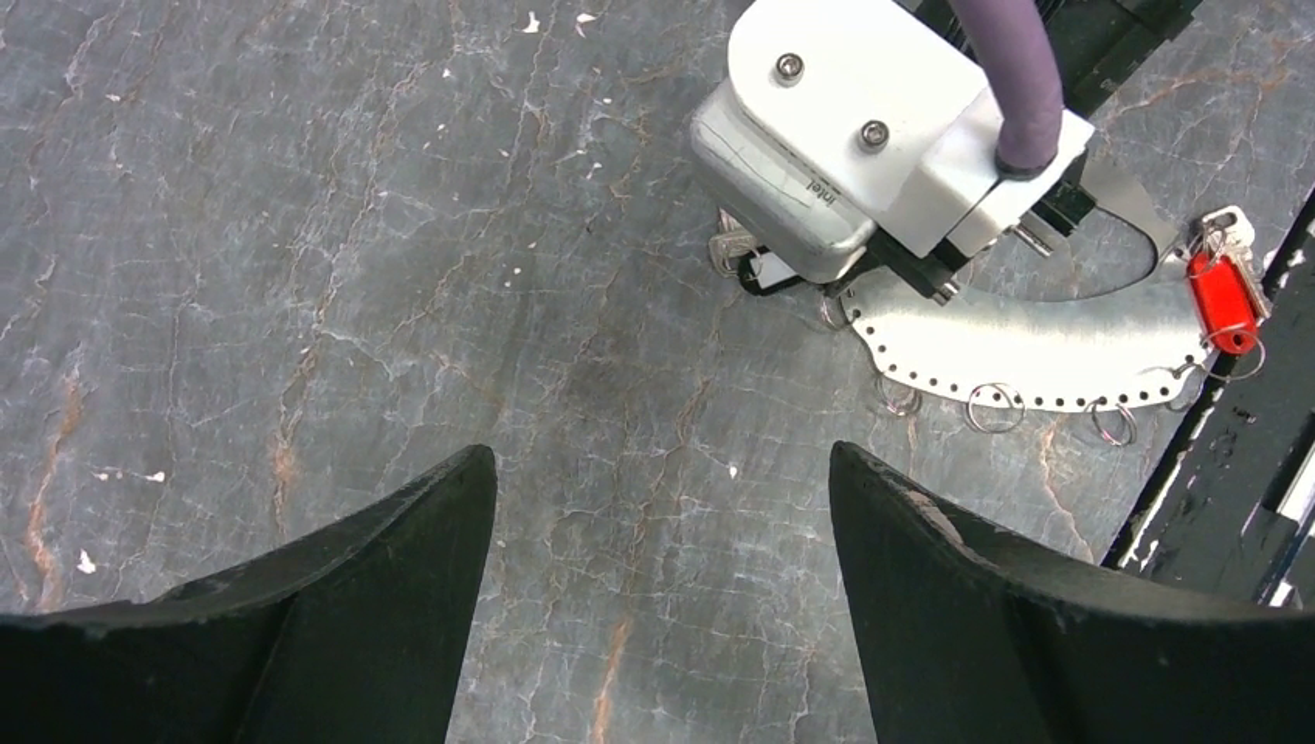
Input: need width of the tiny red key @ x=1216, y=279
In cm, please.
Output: 2.2 centimeters wide.
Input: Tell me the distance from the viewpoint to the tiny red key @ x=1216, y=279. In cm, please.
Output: 29.9 centimeters, roughly.
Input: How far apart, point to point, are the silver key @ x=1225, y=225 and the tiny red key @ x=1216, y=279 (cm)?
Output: roughly 2.7 centimeters
